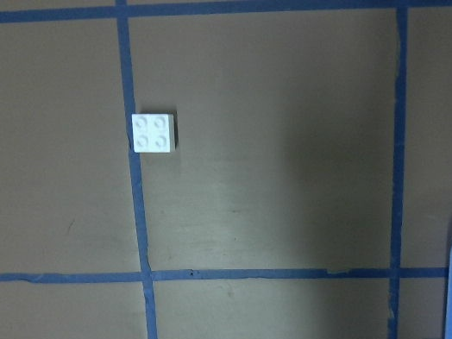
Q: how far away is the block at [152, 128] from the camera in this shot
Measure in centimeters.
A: 36.4 cm
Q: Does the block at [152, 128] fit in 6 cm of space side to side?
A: yes
